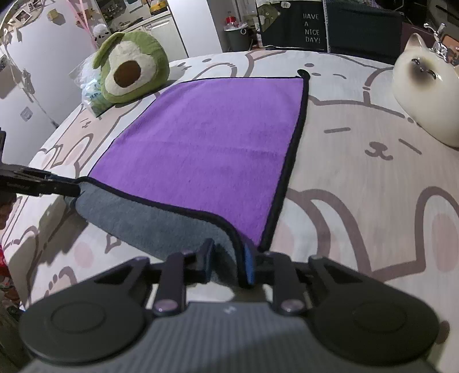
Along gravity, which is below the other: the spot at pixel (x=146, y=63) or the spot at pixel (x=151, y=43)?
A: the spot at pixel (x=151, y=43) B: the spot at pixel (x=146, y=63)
B: the spot at pixel (x=146, y=63)
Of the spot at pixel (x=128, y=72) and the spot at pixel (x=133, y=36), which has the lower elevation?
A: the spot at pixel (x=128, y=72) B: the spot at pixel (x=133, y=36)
A: the spot at pixel (x=128, y=72)
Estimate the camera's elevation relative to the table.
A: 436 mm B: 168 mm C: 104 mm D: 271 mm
B: 168 mm
